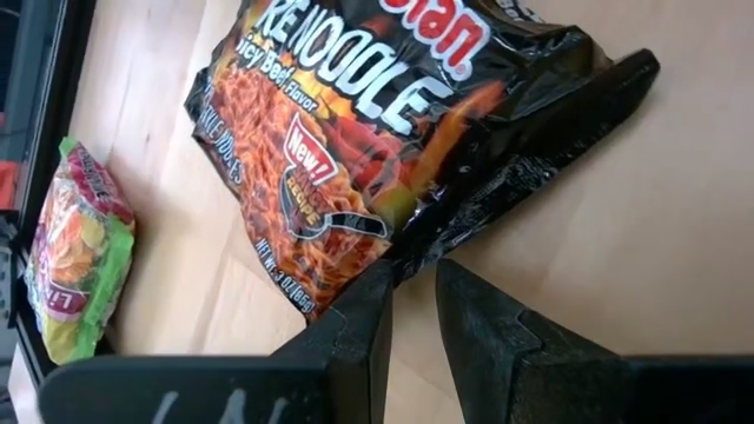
From the camera's view, the dark brown-black Maruchan packet at [342, 153] is on which side of the green-yellow packet at [75, 254]: left or right?
Right.
To turn away from the green-yellow packet at [75, 254], should the wrist camera pan left or right?
Right.
Pulled directly away from the camera, would the dark brown-black Maruchan packet at [342, 153] lead the way ahead of the green-yellow packet at [75, 254]?
No.
